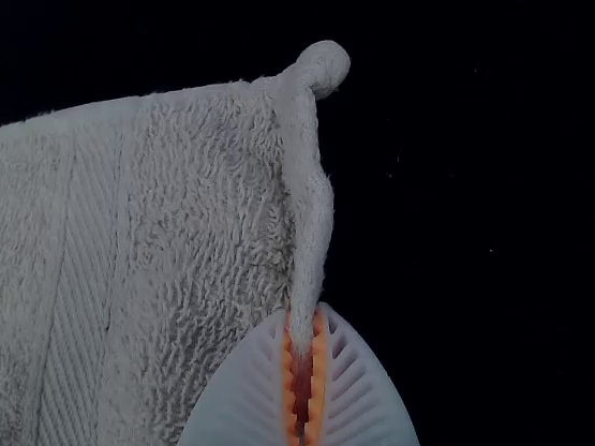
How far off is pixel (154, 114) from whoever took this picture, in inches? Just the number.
5.6
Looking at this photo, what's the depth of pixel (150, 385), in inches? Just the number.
4.8
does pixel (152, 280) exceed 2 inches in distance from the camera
yes
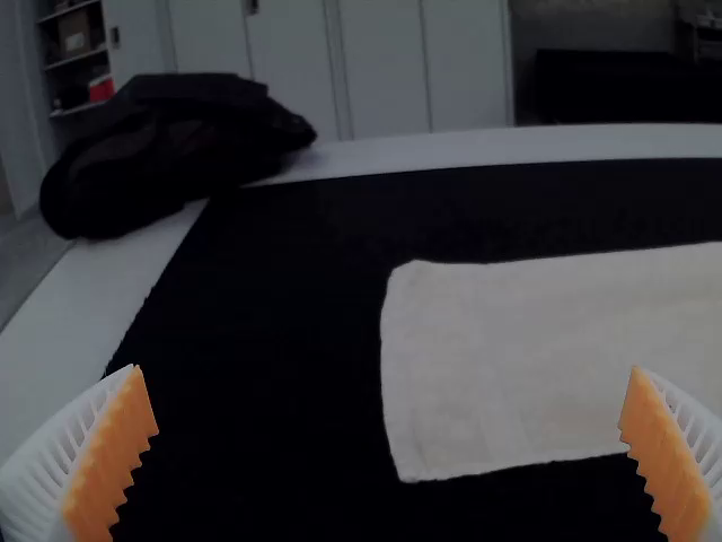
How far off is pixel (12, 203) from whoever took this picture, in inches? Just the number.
126.4
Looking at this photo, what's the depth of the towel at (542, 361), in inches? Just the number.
17.4
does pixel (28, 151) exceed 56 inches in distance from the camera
yes
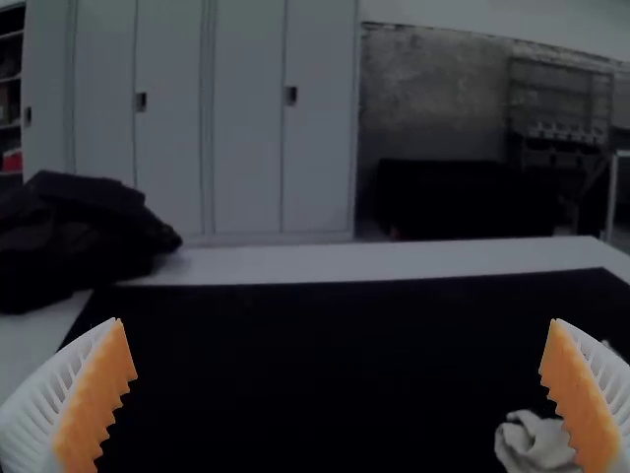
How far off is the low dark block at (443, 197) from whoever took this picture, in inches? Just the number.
129.8
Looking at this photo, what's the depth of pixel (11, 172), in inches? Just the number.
121.2
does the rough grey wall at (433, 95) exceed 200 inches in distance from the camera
no
